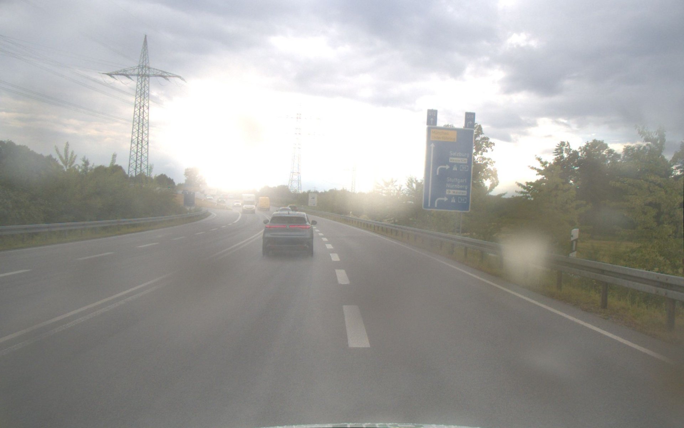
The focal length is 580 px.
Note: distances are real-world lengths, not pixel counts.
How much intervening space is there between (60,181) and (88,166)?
3.87m

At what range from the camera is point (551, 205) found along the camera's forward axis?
27.6 meters

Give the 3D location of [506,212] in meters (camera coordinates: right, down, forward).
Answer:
(9.10, 0.08, 32.88)

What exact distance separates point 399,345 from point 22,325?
5.07 m

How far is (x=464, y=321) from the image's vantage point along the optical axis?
8230 mm

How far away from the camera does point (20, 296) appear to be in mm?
10169

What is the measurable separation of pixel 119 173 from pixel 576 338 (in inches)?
1797

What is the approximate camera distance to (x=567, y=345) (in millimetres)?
6882

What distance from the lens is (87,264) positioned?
16.3 meters

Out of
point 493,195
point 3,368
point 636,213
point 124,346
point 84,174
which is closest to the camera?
point 3,368

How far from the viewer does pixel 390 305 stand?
9.51 m

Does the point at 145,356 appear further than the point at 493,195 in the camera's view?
No

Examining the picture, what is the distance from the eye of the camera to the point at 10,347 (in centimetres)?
630

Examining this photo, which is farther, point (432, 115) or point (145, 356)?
point (432, 115)

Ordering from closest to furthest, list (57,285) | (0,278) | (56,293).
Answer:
(56,293)
(57,285)
(0,278)

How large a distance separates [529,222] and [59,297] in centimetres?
2362

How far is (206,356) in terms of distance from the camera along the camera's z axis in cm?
626

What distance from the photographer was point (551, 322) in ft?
27.1

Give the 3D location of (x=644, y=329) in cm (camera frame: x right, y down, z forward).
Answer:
(409, 156, 793)

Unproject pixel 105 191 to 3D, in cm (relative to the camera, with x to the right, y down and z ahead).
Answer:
(-1854, -137, 4405)

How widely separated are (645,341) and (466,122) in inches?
1073

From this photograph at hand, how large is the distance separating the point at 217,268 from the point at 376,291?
5972 millimetres

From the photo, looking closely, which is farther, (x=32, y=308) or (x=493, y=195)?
(x=493, y=195)
